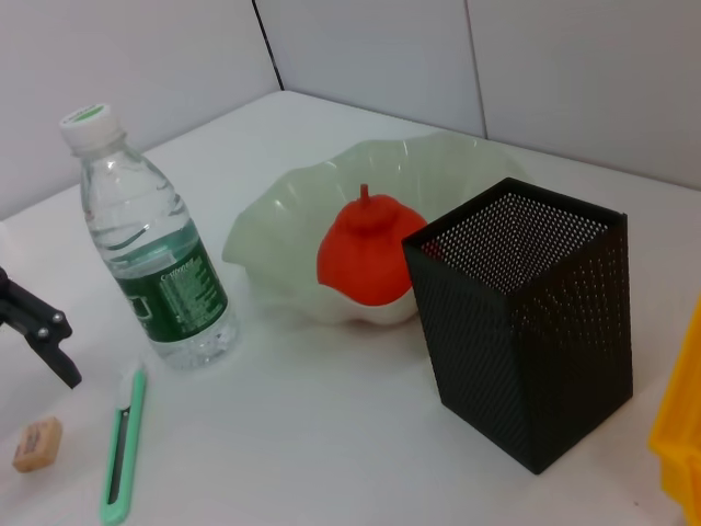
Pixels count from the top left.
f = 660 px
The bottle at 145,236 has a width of 2.3 inches.
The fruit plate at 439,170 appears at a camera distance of 20.7 inches.
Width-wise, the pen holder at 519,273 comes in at 3.8 inches.
